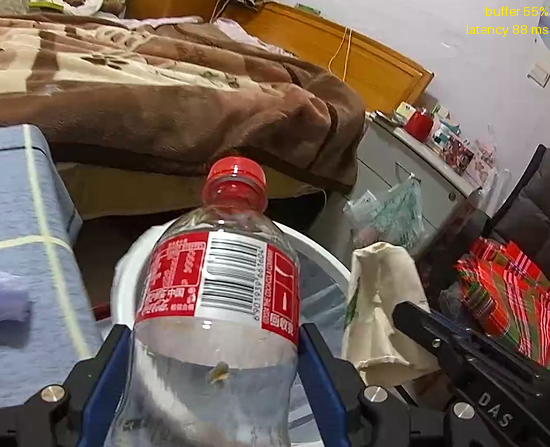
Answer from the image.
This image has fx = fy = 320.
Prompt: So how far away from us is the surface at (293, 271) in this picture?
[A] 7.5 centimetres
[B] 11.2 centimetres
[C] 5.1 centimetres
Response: B

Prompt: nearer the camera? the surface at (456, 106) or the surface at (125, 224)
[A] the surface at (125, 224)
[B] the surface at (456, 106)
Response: A

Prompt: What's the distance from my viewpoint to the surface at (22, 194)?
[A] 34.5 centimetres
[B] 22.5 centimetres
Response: B

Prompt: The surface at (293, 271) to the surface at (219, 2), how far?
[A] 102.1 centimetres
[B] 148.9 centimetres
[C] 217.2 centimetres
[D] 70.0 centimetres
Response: C

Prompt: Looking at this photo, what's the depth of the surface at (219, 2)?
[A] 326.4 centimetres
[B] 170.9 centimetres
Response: B

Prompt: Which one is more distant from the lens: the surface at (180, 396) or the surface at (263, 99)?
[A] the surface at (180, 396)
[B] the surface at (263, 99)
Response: B

